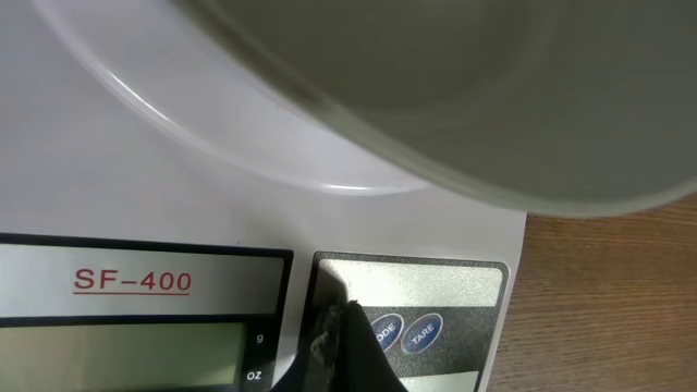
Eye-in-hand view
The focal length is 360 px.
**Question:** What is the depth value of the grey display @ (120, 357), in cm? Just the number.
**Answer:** 8.0

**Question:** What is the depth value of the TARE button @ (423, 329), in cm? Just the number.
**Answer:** 11.0

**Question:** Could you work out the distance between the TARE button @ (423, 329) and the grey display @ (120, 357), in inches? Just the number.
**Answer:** 3.2

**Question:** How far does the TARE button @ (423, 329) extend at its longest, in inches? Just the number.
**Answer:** 0.6

